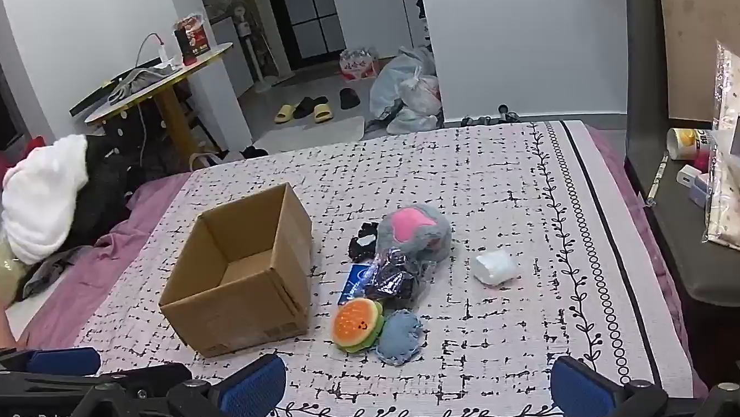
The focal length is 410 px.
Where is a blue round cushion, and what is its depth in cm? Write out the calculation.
Location: (401, 336)
Edges: (391, 364), (411, 312)
Size in the image = sqrt((411 - 391)^2 + (364 - 312)^2) = 56 px
True size ≈ 6.0 cm
Depth = focal length * true size / size in the image = 410 * 6.0 / 56 = 43.9 cm
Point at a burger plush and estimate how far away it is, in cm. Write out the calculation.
Location: (357, 324)
Edges: (348, 352), (366, 298)
Size in the image = sqrt((366 - 348)^2 + (352 - 298)^2) = 57 px
True size ≈ 6.1 cm
Depth = focal length * true size / size in the image = 410 * 6.1 / 57 = 43.9 cm
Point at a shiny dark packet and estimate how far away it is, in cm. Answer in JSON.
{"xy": [391, 276], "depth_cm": 45.5}
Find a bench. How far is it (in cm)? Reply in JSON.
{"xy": [714, 273], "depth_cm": 42.6}
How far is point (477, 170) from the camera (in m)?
0.657
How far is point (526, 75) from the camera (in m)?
1.512
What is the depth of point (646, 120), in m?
0.673
